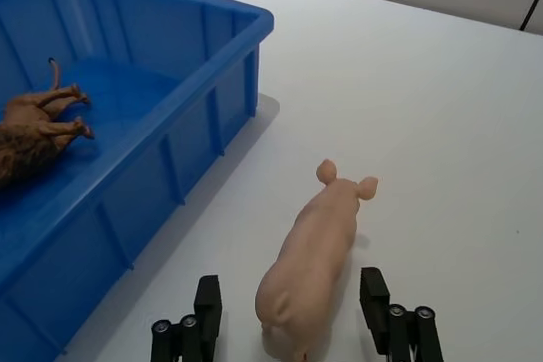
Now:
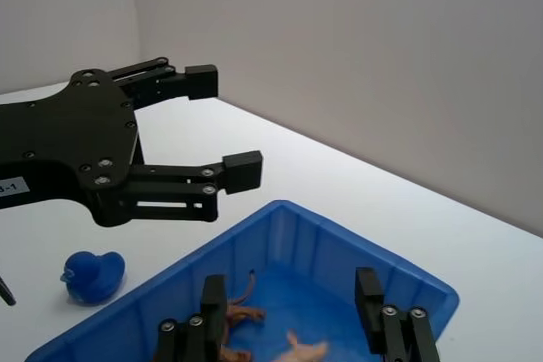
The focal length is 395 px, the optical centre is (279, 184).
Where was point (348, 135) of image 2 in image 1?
out of view
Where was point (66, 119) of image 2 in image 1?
out of view
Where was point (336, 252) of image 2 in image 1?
[142, 13]
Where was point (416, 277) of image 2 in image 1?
[227, 8]
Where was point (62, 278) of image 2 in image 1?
out of view
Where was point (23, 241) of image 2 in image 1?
out of view
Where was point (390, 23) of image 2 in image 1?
out of view
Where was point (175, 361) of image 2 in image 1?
on the gripper
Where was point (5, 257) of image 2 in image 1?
out of view
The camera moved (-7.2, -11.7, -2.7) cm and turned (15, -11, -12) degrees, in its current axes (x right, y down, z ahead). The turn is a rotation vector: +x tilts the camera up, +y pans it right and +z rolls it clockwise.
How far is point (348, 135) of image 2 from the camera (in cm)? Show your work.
In image 1: out of view, so can't triangulate
Depth by eye ≈ 60.0 cm
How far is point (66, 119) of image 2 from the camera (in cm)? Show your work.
In image 1: out of view, so can't triangulate
Depth by eye ≈ 17.5 cm
